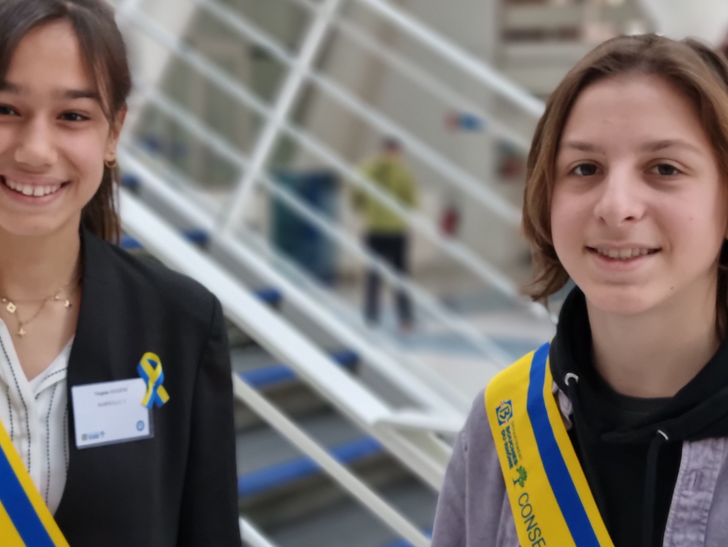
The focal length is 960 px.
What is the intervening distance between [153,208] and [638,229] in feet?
7.53

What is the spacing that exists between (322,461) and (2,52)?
107cm

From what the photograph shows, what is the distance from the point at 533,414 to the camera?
1054 mm

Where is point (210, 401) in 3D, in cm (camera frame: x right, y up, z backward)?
(-17, -14, -108)

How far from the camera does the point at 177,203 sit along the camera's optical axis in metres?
2.96

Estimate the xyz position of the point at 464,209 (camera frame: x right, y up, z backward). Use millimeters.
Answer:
(1088, 693, -10497)

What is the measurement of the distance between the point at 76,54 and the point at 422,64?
9.51 m

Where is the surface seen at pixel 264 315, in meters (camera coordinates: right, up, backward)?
(-0.23, -0.10, -2.23)

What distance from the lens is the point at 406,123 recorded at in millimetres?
10584

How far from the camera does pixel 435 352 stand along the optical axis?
6.31m

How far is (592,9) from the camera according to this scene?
391 inches

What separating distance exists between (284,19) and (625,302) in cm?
988

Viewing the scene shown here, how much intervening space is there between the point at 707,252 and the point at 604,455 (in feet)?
0.77

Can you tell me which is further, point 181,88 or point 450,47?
point 181,88

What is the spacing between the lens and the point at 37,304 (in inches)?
41.3

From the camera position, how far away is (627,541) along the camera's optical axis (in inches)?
39.2

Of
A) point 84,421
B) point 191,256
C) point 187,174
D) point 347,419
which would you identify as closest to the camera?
point 84,421

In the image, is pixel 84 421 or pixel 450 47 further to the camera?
pixel 450 47

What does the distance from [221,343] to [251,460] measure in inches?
58.3

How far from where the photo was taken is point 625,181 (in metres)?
0.91

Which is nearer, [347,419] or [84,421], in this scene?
[84,421]

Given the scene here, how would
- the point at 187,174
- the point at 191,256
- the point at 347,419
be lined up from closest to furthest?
the point at 191,256, the point at 347,419, the point at 187,174

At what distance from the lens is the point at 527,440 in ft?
3.43
